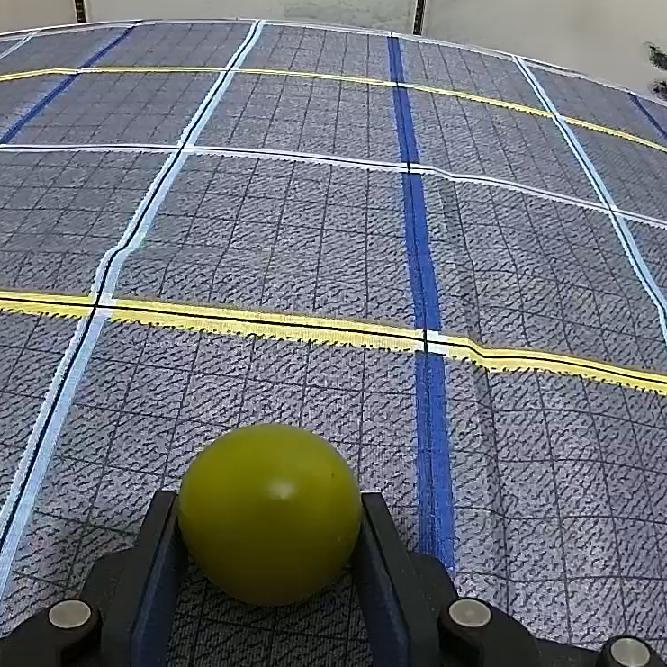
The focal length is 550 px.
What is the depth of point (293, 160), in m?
0.231
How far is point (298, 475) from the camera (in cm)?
9.7
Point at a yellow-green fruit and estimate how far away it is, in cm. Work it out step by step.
Position in the image: (271, 515)
Edge pixels: (176, 515), (362, 515)
Size in pixels = 362 − 176 = 186 px
Real size ≈ 3.5 cm
Distance from the camera = focal length × real size ÷ size in pixels = 550 × 3.5 ÷ 186 = 10.3 cm
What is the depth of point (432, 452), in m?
0.138
